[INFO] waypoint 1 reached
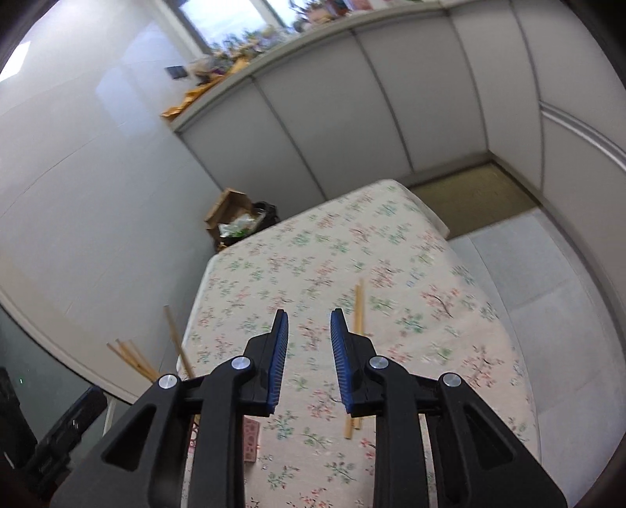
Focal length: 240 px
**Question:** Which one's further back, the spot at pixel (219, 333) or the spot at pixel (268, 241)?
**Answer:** The spot at pixel (268, 241).

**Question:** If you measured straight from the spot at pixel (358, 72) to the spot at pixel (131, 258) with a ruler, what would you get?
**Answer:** About 95.6cm.

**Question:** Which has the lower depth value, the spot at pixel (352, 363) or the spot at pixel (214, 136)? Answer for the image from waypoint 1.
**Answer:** That's the spot at pixel (352, 363).

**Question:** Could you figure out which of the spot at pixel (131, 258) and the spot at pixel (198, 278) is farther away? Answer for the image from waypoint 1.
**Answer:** The spot at pixel (198, 278) is further away.

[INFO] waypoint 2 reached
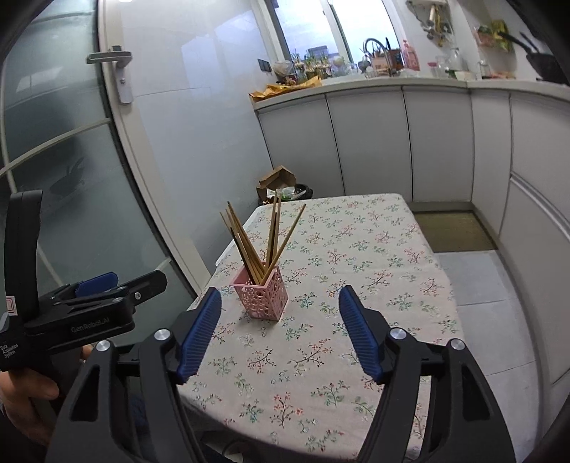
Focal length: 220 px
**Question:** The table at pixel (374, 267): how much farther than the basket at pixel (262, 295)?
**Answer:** That's about 8.3cm.

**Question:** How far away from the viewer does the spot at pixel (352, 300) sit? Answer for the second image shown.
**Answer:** 10.4cm, roughly.

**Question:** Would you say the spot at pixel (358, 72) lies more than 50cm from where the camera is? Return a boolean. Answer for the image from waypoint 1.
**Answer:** True

